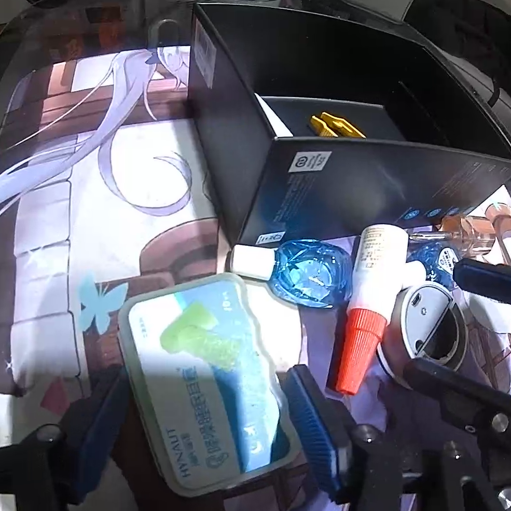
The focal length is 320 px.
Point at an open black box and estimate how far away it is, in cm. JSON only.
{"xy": [366, 185], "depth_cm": 11.1}
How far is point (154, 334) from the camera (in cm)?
11.4
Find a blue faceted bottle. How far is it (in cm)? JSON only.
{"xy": [307, 275], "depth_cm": 13.9}
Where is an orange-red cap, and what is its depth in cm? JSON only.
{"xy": [360, 349], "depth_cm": 12.4}
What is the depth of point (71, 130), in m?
0.170
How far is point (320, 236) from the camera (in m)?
0.149
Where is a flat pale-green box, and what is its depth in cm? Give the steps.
Pixel: (206, 384)
Opposite edges: (137, 406), (268, 364)
Size in the image = √((268 − 137)² + (406 − 364)²) = 138 px
Real size ≈ 5.0 cm
Depth = focal length × real size / size in the image = 320 × 5.0 / 138 = 11.6 cm
